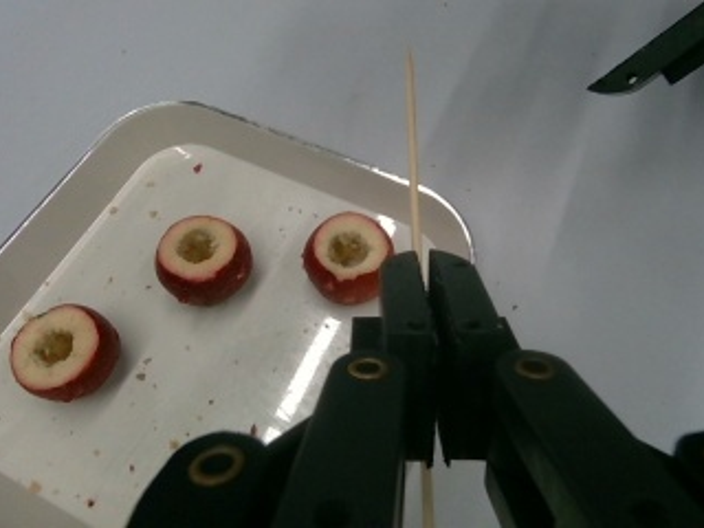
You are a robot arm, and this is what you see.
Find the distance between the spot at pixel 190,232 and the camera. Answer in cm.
16.3 centimeters

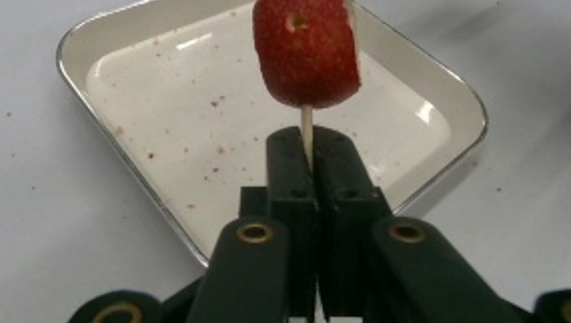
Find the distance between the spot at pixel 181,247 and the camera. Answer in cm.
15.3 centimeters

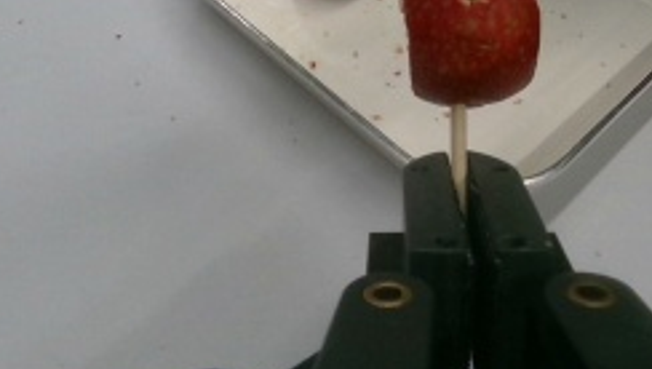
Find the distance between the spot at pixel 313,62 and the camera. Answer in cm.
18.1 centimeters

